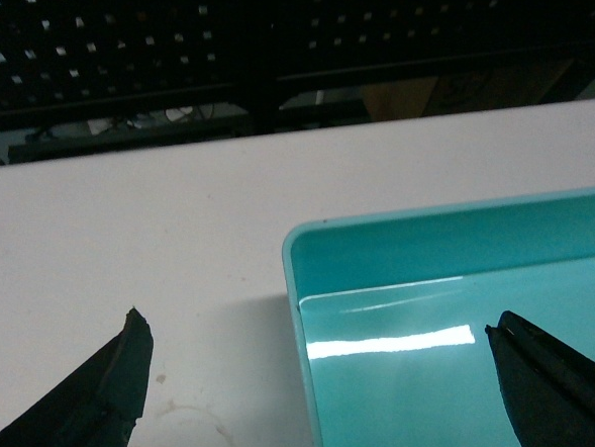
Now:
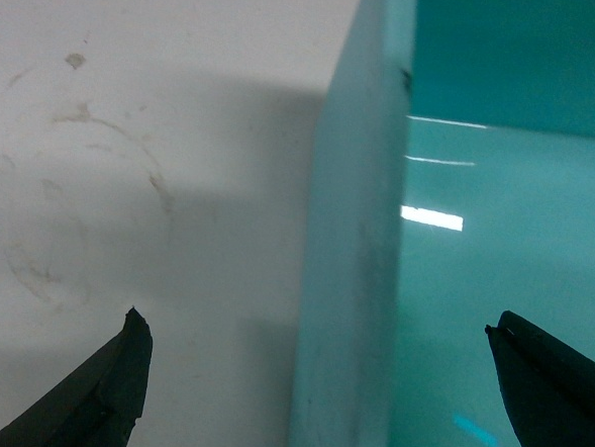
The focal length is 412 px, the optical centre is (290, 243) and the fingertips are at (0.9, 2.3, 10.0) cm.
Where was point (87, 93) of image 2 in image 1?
[171, 394]
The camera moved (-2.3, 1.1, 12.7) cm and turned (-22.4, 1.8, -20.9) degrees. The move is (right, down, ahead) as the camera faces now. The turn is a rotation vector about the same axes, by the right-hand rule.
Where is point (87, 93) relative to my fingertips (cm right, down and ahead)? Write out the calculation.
In image 1: (171, 394)
Lens distortion: small
With the camera's turn undone = (171, 394) rotated by (22.4, -1.8, 20.9) degrees = (146, 178)
Parallax in y = 178 - 93 = 85 px
Pixels from centre = 178 - 243 = -65 px
Depth = (focal length * move down - pixels from centre * move ahead) / parallax = (412 * 1.1 - (-65) * 12.7) / 85 = (453.2 - (-825.5)) / 85 = 1278.7 / 85 = 15.0 cm
Right of the camera = (x - centre x) * depth / focal length = (87 - 290) * 15.0 / 412 = -7.4 cm
Down from the camera = (y - centre y) * depth / focal length = (93 - 243) * 15.0 / 412 = -5.5 cm
From the fingertips = (right, down, depth) - fingertips = (-7.4, -5.5, 15.0) - (0.9, 2.3, 10.0) = (-8.3, -7.8, 5.0) cm
Between the fingers? no
